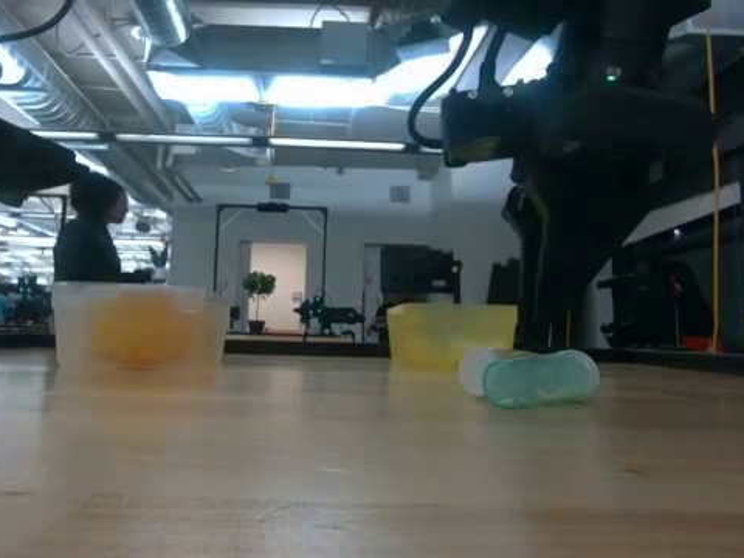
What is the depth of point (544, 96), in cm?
27.6
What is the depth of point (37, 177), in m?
0.406
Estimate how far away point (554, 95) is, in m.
0.276
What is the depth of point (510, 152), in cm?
32.0
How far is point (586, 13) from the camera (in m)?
0.284
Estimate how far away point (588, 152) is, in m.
0.242
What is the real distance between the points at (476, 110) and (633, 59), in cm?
8.8
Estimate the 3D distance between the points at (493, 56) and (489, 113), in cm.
3.0
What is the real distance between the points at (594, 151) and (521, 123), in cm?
4.8
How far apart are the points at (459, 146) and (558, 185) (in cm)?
7.1
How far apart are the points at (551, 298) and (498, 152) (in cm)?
10.3
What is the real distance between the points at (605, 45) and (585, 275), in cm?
12.6
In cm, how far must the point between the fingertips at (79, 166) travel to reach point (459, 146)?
28.4
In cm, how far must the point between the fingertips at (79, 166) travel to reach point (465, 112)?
28.9
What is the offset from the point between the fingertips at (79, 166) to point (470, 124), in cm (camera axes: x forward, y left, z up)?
-10.5, -27.1, 0.0
